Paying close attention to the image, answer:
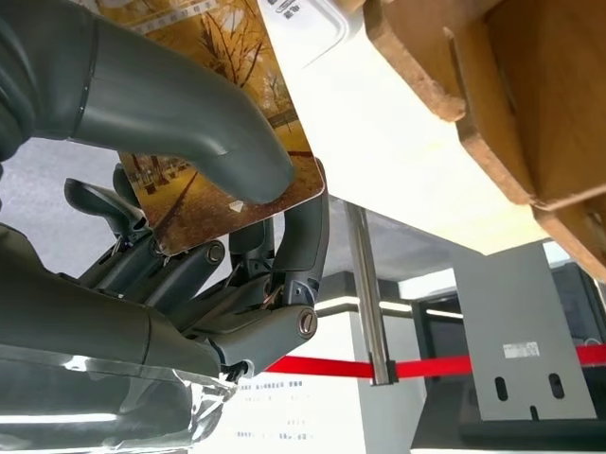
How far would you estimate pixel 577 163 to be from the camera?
79mm

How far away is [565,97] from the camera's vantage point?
0.082 meters

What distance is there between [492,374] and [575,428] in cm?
15.5

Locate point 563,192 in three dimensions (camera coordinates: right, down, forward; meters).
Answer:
(0.047, -0.006, 0.080)

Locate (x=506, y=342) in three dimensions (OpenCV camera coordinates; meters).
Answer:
(0.416, 0.239, 0.892)

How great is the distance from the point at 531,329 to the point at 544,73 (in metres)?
0.929

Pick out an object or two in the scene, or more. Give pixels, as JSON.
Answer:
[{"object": "card", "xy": [197, 209]}]

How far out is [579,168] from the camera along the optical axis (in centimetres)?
7.8

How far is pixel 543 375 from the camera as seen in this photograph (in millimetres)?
839

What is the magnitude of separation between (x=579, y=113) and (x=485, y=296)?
951mm

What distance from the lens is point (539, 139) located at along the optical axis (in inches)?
3.32

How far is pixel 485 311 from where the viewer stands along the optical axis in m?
0.935

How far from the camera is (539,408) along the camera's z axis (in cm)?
81.8

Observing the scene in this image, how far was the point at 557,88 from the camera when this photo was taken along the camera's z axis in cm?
8.4
